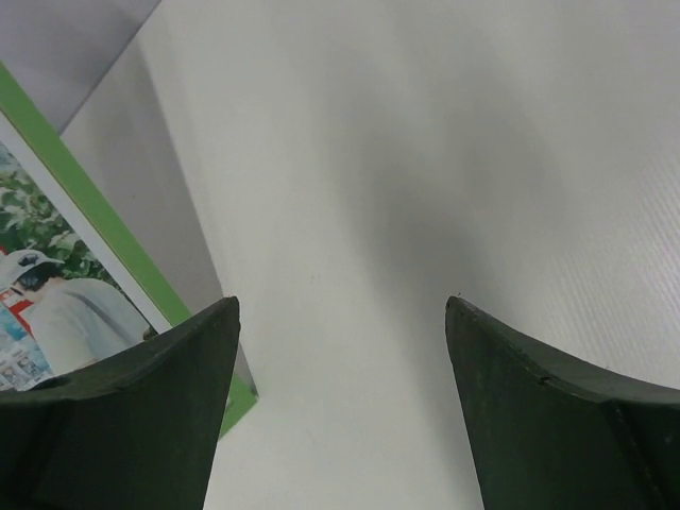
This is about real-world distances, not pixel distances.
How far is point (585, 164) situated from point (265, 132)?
1.014ft

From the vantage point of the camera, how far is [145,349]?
9.8 cm

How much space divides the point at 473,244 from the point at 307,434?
0.268 meters

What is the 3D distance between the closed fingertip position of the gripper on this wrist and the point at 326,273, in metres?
0.268

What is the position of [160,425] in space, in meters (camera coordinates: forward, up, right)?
(0.086, -0.036, -0.037)

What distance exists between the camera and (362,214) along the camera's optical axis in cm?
39.2

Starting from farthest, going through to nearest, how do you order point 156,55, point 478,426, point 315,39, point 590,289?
1. point 156,55
2. point 315,39
3. point 590,289
4. point 478,426

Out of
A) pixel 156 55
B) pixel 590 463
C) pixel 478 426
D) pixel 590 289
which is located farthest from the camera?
pixel 156 55

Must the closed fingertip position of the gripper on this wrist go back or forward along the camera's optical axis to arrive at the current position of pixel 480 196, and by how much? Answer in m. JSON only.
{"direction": "forward", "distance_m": 0.183}

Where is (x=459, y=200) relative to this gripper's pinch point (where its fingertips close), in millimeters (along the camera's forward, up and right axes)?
(192, 61, 99)

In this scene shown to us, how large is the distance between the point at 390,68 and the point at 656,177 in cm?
22.5

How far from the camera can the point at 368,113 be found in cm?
38.5

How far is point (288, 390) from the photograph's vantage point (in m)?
0.455

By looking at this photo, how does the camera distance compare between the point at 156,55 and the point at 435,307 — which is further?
the point at 156,55

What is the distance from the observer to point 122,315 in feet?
1.260

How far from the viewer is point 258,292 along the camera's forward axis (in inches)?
18.41

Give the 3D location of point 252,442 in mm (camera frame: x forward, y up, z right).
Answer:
(492, -223, -103)

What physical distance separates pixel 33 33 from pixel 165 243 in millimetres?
292

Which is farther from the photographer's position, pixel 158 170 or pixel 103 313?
pixel 158 170

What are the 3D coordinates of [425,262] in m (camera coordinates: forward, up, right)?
(0.360, -0.008, 0.073)

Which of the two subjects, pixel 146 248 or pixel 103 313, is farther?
pixel 146 248

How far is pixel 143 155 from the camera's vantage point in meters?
0.575

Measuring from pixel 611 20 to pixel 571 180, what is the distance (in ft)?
0.363

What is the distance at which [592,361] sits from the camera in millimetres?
303

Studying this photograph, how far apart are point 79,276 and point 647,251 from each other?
446 millimetres

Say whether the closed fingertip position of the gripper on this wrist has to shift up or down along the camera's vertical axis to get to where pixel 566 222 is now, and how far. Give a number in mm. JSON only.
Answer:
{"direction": "up", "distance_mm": 40}

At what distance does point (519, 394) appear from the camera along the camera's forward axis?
0.086 m
